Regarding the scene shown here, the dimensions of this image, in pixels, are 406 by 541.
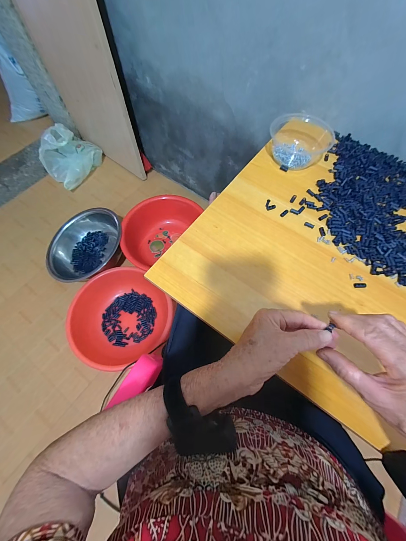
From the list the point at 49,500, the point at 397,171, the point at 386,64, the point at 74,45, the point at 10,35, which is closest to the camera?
the point at 49,500

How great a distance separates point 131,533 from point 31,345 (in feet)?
2.781

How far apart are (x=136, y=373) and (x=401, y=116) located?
2.395 ft

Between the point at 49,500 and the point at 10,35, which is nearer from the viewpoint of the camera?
the point at 49,500

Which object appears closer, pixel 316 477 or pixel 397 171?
pixel 316 477

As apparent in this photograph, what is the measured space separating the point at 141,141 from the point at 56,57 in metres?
0.396

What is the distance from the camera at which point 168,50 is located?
2.107 feet

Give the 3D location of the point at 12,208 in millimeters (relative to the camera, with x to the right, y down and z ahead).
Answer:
(-908, -295, 1026)

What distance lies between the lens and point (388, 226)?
0.434 m

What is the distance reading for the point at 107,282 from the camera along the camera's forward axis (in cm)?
83.8

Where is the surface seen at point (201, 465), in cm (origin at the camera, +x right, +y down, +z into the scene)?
(-0.2, 23.3, 25.7)

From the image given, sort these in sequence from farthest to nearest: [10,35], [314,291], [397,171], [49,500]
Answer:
[10,35] → [397,171] → [314,291] → [49,500]

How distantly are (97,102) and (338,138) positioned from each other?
0.926 meters

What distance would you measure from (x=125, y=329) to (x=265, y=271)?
634 mm

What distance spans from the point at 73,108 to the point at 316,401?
4.850ft

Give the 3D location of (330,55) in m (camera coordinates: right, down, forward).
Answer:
(0.267, -0.450, 0.450)

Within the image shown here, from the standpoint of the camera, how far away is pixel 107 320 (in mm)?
838

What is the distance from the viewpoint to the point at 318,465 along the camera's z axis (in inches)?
10.54

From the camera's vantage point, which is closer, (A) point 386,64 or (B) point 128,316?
(A) point 386,64

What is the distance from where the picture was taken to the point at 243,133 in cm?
70.7

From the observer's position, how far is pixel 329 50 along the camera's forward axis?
44.5 cm

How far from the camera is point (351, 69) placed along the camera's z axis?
0.450m

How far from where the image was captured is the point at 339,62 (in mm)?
451
